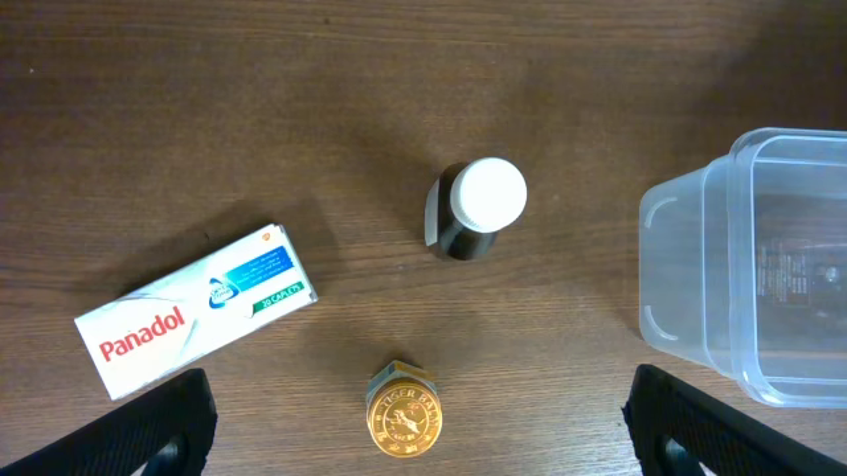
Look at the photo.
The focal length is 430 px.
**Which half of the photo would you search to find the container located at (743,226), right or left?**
Right

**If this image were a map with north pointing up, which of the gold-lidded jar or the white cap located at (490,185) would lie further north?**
The white cap

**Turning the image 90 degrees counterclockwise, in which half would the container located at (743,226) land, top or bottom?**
Top

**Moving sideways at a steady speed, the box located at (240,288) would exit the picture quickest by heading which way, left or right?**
Left

